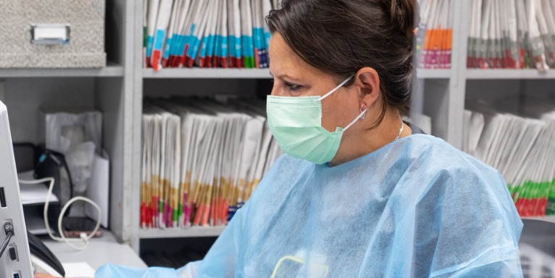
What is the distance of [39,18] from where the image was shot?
1.98 m

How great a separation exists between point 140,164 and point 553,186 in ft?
3.96

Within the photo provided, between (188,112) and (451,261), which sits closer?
(451,261)

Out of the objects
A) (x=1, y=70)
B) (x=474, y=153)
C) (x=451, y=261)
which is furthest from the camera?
(x=474, y=153)

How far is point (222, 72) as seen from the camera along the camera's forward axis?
2.12m

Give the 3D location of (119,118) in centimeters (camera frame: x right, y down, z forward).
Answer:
(-41, -5, 209)

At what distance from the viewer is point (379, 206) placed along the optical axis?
1.31 meters

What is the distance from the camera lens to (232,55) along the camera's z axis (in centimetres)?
216

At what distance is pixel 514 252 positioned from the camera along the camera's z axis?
116 centimetres

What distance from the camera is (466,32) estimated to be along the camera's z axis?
7.29 feet

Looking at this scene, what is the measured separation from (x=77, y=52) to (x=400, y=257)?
112 centimetres

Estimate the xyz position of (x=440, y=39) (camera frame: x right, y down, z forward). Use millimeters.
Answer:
(451, -275, 2226)

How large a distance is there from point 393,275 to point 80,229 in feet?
3.82

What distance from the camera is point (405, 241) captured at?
1212mm

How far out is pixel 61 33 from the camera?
6.55 ft

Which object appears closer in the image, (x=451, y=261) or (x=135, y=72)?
(x=451, y=261)

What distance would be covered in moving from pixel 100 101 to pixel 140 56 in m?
0.36

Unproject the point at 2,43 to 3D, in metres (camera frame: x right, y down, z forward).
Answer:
(-0.66, -0.23, 1.96)

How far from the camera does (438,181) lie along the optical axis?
1.22 metres

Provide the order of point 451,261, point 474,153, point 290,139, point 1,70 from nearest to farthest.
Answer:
point 451,261, point 290,139, point 1,70, point 474,153

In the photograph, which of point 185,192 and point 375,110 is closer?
point 375,110

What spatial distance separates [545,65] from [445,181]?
1234 millimetres

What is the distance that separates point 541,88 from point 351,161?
1.30 meters
